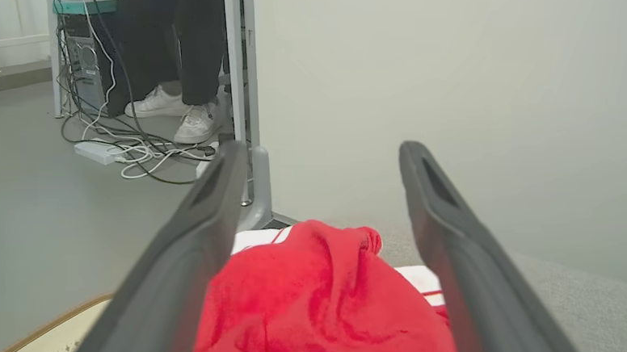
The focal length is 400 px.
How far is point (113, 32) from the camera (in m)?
1.593
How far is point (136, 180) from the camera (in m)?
1.274
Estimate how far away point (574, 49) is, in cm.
54.3
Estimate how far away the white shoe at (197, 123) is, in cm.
149.3
